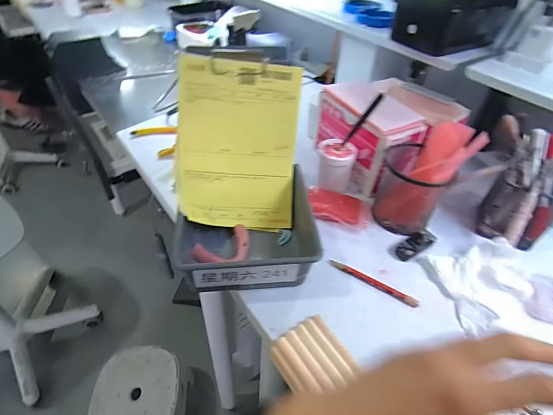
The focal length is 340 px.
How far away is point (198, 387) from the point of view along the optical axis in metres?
1.094

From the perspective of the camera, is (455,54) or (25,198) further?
(25,198)

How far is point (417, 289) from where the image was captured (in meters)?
0.409

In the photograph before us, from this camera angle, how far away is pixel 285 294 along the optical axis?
1.296ft

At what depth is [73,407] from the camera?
1108mm

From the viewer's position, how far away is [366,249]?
45.2 cm

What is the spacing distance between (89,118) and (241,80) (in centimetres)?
73.3

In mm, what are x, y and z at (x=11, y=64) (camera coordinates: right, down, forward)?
(-1304, -706, 1658)

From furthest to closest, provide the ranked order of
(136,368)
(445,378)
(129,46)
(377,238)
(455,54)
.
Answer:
(129,46), (136,368), (455,54), (377,238), (445,378)

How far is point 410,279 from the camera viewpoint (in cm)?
42.0

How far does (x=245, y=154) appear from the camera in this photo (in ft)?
1.472

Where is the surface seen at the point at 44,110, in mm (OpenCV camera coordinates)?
(-1327, -557, 1925)

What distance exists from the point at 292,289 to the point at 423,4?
0.468 metres

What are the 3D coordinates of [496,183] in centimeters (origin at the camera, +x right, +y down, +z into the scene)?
(31.6, -3.4, 48.2)

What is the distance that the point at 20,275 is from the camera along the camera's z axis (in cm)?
142.0

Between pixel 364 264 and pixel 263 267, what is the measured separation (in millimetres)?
146

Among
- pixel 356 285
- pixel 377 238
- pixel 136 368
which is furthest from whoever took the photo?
pixel 136 368

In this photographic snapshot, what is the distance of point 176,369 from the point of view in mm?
950

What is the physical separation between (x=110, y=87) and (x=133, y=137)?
0.290 m

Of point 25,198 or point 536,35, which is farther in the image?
point 25,198

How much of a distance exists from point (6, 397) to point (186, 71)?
4.094 feet

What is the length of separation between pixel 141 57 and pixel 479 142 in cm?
105.0

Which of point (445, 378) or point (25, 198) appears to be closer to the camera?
point (445, 378)
